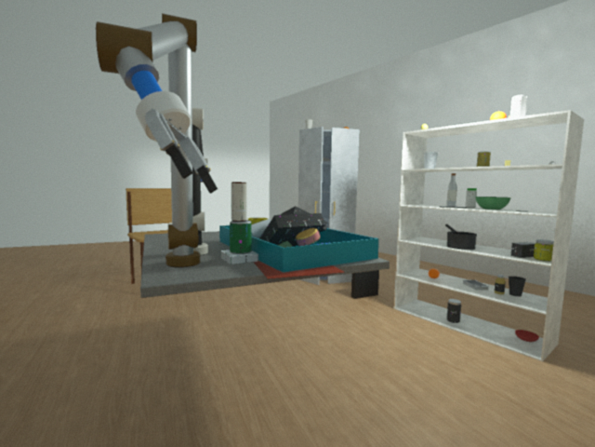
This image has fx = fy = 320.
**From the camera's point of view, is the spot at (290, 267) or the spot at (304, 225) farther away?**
spot at (304, 225)

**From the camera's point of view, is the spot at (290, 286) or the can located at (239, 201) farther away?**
spot at (290, 286)

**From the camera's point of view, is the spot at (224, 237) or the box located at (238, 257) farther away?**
spot at (224, 237)

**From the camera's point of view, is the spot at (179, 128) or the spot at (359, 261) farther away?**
spot at (359, 261)

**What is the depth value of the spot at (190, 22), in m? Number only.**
0.879

